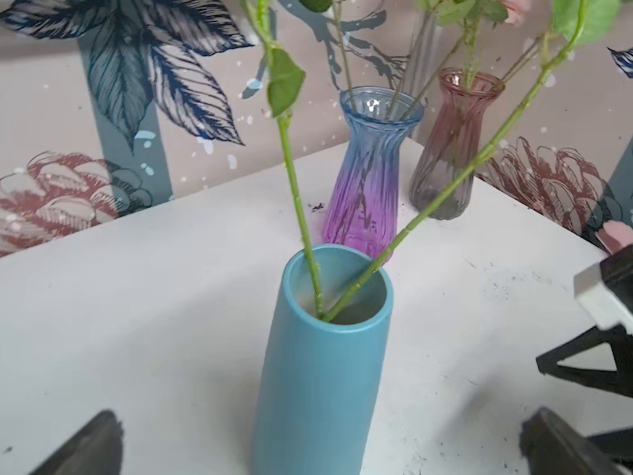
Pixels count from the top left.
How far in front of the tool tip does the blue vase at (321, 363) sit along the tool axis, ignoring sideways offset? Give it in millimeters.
Around 114 millimetres to go.
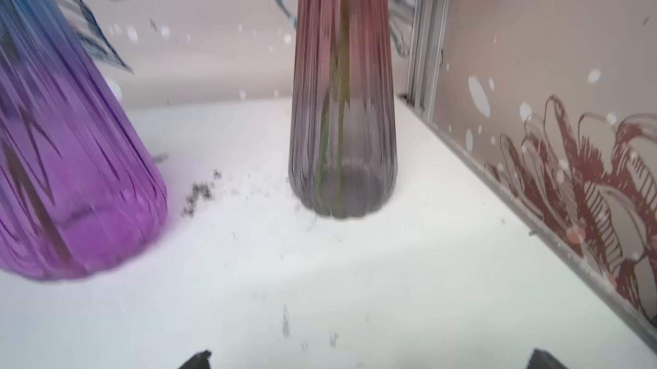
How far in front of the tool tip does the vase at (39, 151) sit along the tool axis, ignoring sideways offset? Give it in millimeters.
Around 108 millimetres to go.
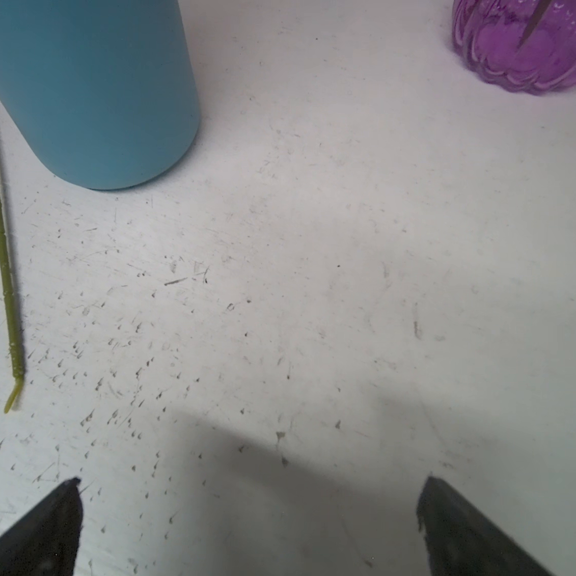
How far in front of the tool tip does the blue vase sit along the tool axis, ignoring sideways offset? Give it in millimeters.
Around 103 millimetres to go.
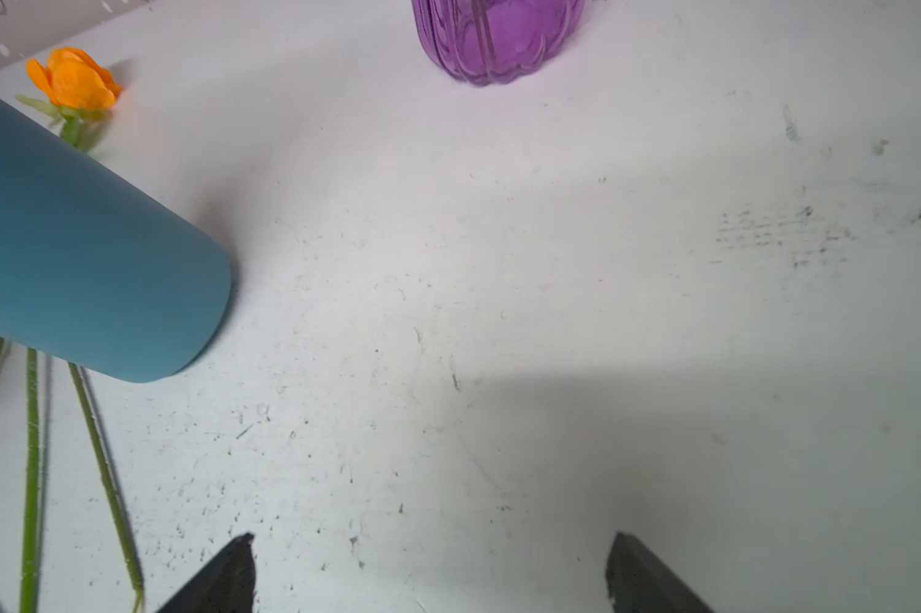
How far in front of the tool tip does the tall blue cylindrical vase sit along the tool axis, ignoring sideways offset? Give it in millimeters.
Around 103 millimetres to go.
